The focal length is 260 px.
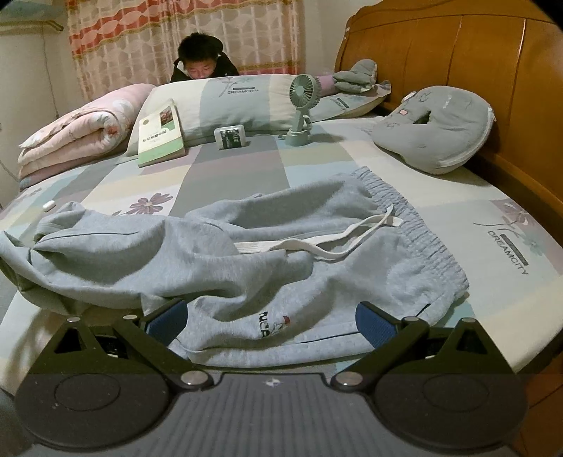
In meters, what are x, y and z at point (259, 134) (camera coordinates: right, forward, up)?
(-0.044, 0.799, 0.345)

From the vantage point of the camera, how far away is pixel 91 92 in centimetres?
187.3

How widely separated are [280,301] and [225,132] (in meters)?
0.60

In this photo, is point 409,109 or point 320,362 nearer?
point 320,362

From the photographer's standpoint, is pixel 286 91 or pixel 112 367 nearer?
pixel 112 367

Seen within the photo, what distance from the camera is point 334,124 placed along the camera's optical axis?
2.812 ft

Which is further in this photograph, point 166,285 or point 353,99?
point 353,99

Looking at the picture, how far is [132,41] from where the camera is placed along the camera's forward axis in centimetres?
165.7

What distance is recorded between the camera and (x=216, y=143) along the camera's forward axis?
2.628 ft

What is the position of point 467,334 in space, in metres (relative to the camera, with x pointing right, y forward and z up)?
(0.068, 0.069, -0.033)

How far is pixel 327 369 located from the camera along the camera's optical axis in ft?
0.72

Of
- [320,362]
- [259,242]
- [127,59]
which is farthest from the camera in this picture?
[127,59]

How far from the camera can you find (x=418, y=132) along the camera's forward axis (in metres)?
0.50

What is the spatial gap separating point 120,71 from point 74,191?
2.02 meters

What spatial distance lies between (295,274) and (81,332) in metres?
0.23

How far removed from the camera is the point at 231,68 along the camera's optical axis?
115.1 centimetres

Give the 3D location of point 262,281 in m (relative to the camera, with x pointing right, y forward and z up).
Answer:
(-0.011, 0.264, -0.040)

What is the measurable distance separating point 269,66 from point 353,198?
229.7 cm

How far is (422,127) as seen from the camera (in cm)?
50.7

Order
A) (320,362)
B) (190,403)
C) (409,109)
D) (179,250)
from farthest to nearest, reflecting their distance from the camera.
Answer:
(409,109)
(179,250)
(320,362)
(190,403)

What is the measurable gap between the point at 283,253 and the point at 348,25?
172.6 centimetres

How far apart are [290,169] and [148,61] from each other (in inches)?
91.65

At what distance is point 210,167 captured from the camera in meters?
0.64
